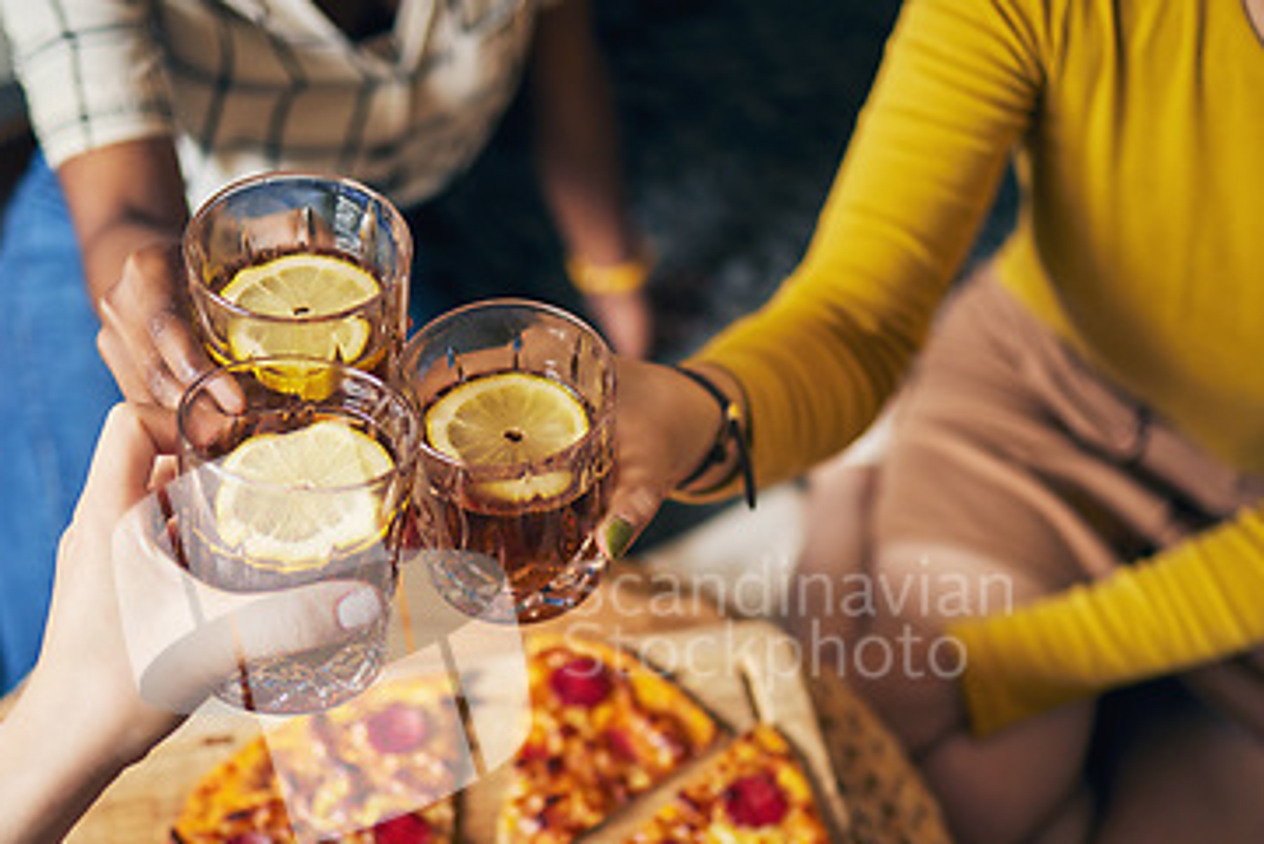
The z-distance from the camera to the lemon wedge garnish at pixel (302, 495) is 59.2 cm.
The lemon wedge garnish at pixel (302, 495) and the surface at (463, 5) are 36.4 cm apart.
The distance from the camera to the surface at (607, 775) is 80.1 cm.
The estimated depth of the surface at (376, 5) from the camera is 88.5 cm.
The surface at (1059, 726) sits 87.2 cm from the camera.
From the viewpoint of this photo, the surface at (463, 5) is 87.0 cm away.
